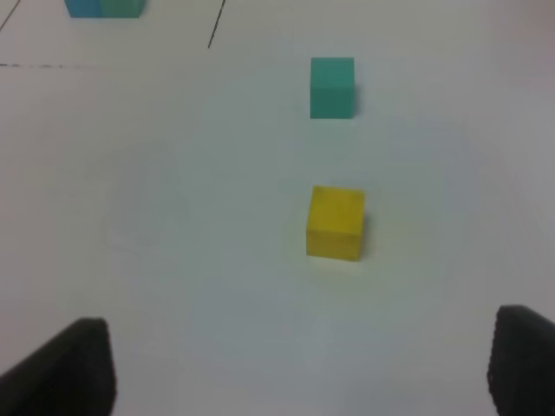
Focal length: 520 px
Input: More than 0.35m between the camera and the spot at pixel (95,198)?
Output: Yes.
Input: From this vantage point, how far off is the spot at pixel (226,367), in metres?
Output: 0.345m.
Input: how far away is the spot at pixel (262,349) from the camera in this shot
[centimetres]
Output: 35.2cm.
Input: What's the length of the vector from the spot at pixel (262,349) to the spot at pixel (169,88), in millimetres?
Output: 297mm.
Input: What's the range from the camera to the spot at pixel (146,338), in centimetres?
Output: 36.1cm.
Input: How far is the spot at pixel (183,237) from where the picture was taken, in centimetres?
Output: 41.4cm.
